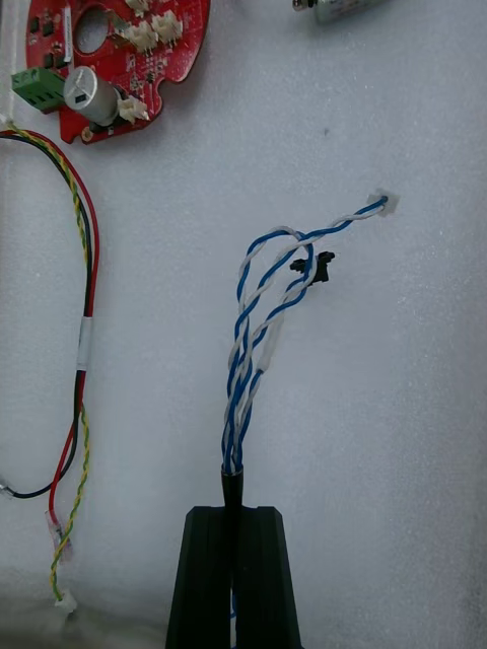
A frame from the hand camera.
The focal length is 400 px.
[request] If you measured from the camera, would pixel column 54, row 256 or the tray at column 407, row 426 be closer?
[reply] The tray at column 407, row 426
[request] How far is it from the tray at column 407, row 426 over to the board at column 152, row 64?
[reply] Around 17 centimeters
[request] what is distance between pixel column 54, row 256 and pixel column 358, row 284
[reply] Around 13 centimeters
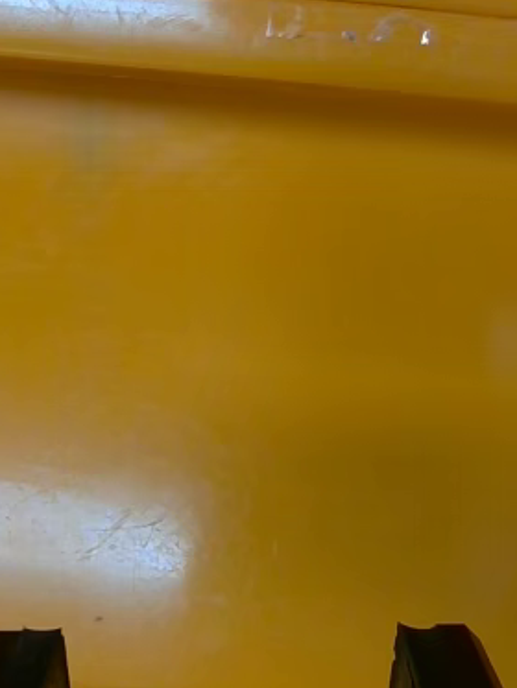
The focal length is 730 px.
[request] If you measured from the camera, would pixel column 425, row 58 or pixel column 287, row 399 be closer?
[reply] Pixel column 425, row 58
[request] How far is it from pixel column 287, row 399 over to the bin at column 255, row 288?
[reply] Around 4 centimeters
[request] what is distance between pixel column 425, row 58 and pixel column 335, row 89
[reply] Around 2 centimeters
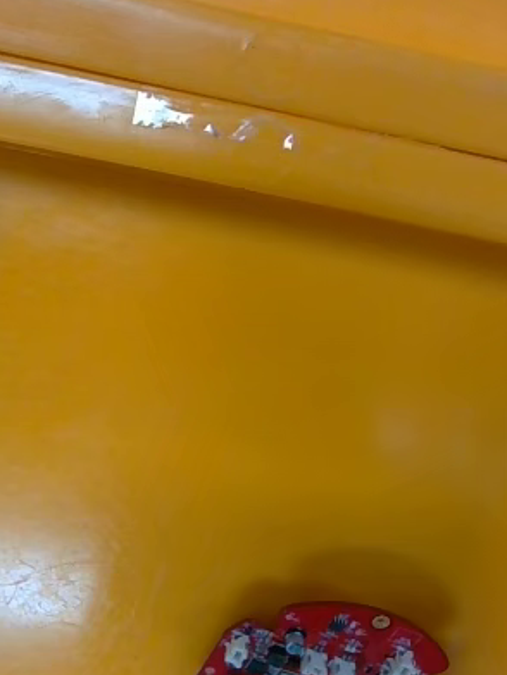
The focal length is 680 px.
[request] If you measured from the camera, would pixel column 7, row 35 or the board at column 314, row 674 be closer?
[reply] Pixel column 7, row 35
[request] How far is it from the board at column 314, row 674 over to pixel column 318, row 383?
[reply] Around 10 centimeters
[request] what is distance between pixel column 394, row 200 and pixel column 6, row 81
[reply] Around 8 centimeters
